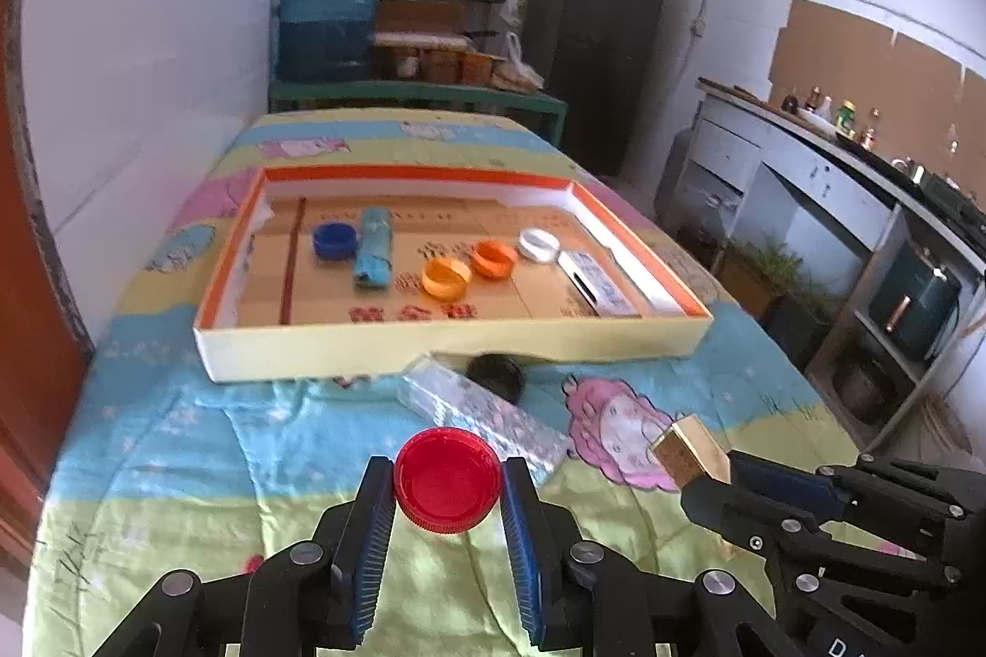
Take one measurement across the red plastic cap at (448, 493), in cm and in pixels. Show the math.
Actual span ≈ 3.0 cm
Endpoints: (448, 428), (448, 533)
Span in pixels = 533 - 428 = 105 px
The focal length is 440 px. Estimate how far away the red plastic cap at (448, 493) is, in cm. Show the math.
Depth = focal length · actual span / span in pixels = 440 · 3.0 / 105 = 12.6 cm
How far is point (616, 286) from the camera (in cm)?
31.7
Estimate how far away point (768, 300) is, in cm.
111.1
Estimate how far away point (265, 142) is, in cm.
50.9
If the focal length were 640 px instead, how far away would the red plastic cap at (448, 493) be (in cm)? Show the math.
Depth = focal length · actual span / span in pixels = 640 · 3.0 / 105 = 18.3 cm
